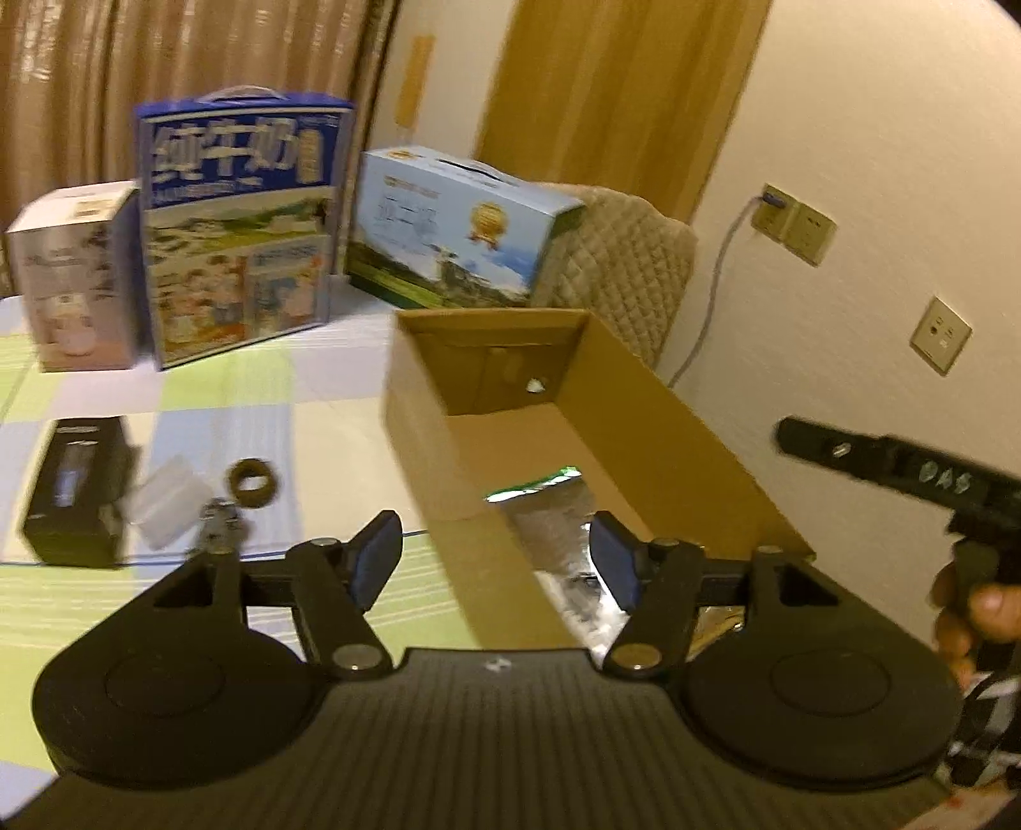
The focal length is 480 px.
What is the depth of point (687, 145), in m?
0.76
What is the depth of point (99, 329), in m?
0.37
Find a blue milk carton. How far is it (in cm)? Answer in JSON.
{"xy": [242, 171], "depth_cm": 36.9}
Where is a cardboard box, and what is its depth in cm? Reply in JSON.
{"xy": [498, 399], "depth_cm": 51.4}
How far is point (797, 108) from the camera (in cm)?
61.3
